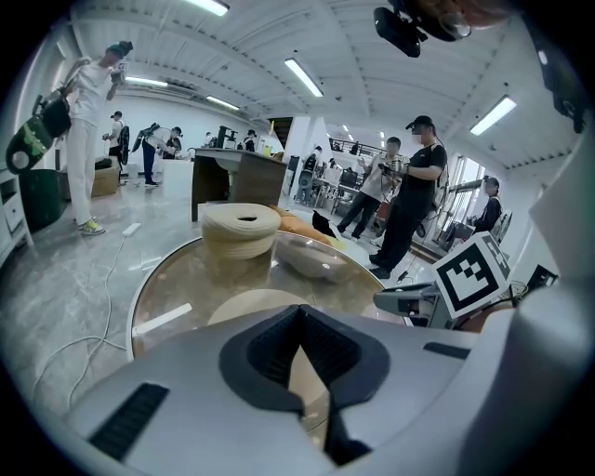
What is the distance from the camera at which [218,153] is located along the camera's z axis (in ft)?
2.75

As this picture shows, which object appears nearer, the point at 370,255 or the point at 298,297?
the point at 298,297

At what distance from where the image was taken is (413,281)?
1381 mm

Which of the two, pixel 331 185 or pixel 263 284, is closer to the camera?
pixel 263 284

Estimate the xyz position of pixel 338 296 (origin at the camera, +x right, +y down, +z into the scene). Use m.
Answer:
(0.149, 0.214, 0.468)

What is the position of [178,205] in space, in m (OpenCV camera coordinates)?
(-1.610, -0.416, 1.560)

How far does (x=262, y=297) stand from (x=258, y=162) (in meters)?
0.81

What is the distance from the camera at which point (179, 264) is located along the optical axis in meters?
0.28

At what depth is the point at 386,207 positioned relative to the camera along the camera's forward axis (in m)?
2.72

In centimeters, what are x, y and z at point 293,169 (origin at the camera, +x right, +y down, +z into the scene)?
(-11.8, -208.8, 413.6)

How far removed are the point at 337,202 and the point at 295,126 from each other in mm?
2873

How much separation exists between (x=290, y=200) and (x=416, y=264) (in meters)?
3.17

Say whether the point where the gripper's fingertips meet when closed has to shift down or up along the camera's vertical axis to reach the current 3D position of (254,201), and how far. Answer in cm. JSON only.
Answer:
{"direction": "up", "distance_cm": 30.7}

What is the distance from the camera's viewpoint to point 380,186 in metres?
1.59

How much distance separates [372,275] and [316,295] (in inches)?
8.95

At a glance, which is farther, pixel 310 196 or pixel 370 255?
pixel 310 196

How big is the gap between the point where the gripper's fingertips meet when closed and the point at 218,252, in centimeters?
26.6

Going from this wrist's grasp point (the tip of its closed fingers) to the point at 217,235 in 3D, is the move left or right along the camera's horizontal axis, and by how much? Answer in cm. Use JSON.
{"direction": "left", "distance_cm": 18.0}

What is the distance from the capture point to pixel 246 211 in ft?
1.26

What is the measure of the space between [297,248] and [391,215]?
3.919ft

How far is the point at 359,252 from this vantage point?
1194 mm

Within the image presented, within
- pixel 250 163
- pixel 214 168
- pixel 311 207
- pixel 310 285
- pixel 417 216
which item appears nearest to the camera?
pixel 310 285

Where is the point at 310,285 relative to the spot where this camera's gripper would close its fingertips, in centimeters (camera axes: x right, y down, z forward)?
(4.8, 14.6, 43.4)

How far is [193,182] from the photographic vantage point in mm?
1127

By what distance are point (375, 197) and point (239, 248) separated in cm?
186.4

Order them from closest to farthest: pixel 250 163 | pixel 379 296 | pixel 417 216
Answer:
pixel 379 296
pixel 250 163
pixel 417 216

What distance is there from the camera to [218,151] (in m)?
0.83
